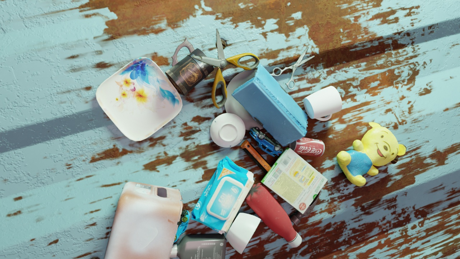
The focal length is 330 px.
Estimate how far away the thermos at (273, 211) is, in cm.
100.4
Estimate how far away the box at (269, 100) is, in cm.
96.2
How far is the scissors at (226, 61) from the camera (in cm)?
89.4
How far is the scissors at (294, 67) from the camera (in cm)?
98.4
